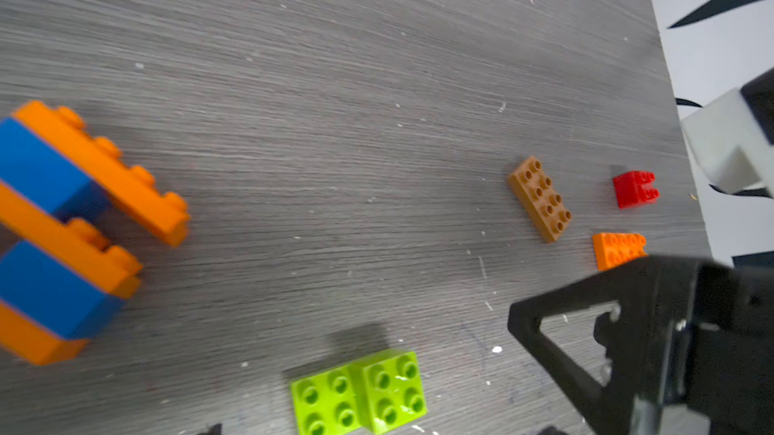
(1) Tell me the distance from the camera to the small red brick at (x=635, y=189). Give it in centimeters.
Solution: 33.4 cm
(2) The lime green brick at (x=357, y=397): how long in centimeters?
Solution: 6.6 cm
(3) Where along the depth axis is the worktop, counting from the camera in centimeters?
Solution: 22.5 cm
